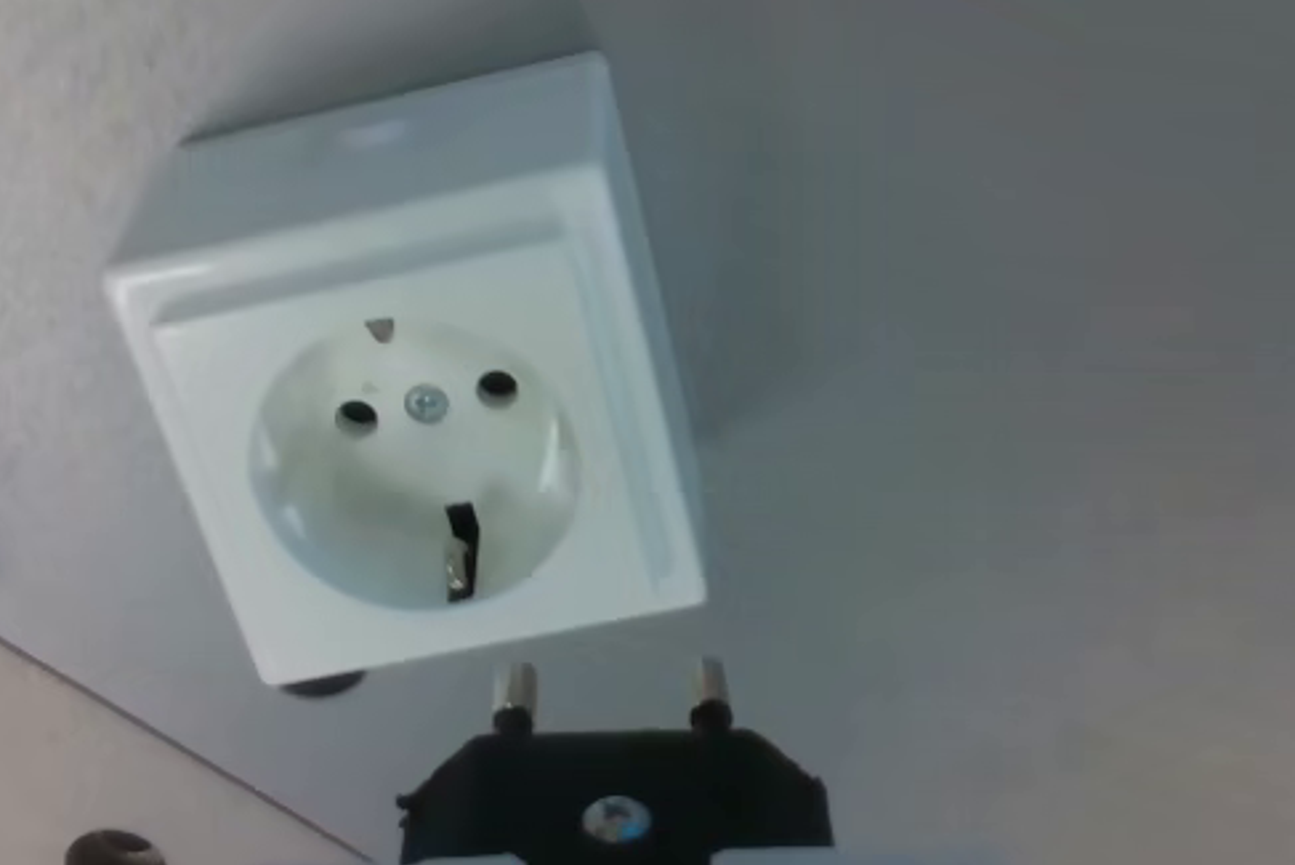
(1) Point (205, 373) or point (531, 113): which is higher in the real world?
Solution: Point (205, 373).
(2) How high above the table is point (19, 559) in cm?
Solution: Approx. 0.0 cm.
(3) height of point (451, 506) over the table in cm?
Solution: Approx. 3.4 cm.
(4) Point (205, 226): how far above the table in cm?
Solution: Approx. 3.7 cm.
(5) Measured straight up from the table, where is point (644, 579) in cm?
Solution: Approx. 5.0 cm.
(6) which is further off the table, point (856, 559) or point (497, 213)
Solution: Point (497, 213).
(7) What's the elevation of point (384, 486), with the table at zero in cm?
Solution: Approx. 3.5 cm.
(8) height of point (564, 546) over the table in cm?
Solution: Approx. 5.1 cm.
